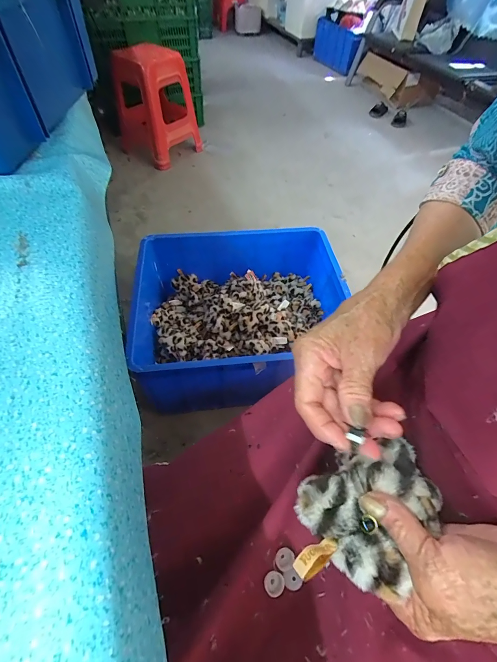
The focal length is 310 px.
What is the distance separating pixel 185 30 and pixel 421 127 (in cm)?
133.3

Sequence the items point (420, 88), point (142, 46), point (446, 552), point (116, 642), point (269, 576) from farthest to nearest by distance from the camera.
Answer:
point (420, 88) → point (142, 46) → point (269, 576) → point (446, 552) → point (116, 642)

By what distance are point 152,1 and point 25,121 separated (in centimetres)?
131.4

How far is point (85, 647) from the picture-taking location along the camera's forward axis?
0.367 ft

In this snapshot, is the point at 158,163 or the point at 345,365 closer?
the point at 345,365

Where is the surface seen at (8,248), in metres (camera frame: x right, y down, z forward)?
(-0.181, -0.063, 0.232)

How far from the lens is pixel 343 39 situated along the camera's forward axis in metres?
2.016

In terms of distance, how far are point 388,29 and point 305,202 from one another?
1.353m

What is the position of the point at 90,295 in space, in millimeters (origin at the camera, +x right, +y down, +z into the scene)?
(-110, -25, 214)

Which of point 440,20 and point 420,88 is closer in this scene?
point 440,20

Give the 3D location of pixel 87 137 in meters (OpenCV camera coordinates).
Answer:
(-0.192, -0.230, 0.366)

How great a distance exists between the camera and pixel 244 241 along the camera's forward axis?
3.269ft

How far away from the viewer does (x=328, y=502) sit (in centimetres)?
21.8

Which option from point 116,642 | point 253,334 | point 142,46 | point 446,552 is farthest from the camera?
point 142,46

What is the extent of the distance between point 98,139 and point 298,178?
1523 mm

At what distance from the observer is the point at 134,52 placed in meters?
1.285

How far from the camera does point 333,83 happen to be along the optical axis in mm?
2159

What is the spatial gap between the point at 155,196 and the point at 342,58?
5.582ft

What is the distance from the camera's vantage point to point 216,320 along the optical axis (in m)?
0.911

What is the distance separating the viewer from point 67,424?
0.518ft

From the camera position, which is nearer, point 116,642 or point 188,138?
point 116,642

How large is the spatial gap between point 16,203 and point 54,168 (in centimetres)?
5.5

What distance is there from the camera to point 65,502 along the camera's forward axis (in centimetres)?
13.8
